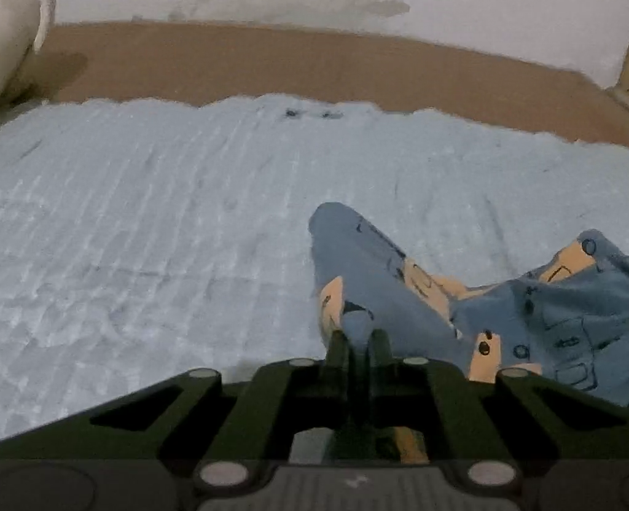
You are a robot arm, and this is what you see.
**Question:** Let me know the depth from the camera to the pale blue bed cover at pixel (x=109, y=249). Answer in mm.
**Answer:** ~336 mm

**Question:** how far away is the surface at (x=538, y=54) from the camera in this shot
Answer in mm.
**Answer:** ~1197 mm

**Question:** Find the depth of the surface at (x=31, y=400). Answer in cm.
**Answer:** ~22.4 cm

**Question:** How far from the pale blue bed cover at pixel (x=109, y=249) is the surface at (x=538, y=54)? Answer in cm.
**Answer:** ~135.8 cm

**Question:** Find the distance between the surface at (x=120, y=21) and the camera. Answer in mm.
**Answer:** ~1201 mm

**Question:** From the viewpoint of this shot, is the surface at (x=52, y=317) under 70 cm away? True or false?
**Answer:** true

